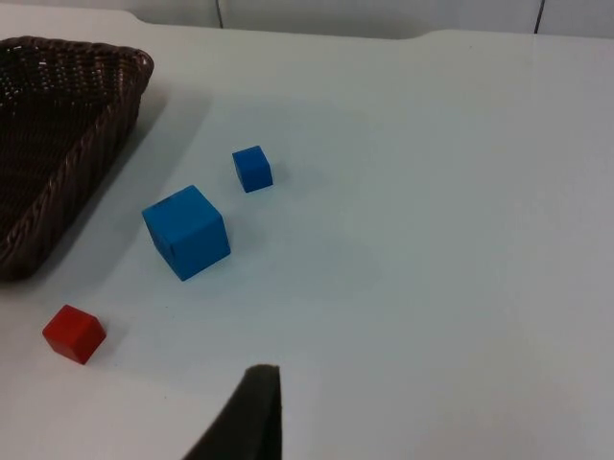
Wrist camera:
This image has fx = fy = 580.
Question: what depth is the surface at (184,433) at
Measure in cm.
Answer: 40.8 centimeters.

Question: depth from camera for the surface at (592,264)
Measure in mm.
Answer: About 481 millimeters.

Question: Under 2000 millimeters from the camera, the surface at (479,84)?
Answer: yes

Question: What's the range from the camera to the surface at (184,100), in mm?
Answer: Close to 666 millimeters.

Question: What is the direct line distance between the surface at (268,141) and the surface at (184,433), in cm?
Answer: It comes to 31.7 centimeters.

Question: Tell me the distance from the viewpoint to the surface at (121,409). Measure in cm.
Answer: The depth is 42.3 centimeters.

